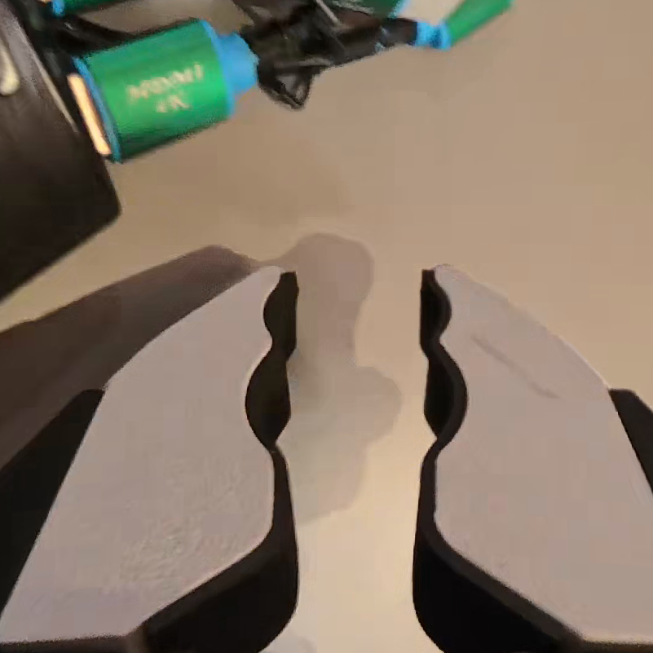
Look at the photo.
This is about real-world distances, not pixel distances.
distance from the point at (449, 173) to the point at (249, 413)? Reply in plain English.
About 11.0 centimetres, straight-line.
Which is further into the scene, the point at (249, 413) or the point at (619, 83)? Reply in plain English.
The point at (619, 83), it's more distant.
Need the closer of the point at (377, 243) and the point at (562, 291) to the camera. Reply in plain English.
the point at (377, 243)
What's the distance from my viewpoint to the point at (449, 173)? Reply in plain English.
Looks like 17.7 centimetres.
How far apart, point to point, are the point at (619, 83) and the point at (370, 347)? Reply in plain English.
About 12.4 centimetres apart.
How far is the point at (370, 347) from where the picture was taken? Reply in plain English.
The camera is 16.8 centimetres from the point at (370, 347).
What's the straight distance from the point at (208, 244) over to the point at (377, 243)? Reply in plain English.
Roughly 4.4 centimetres.
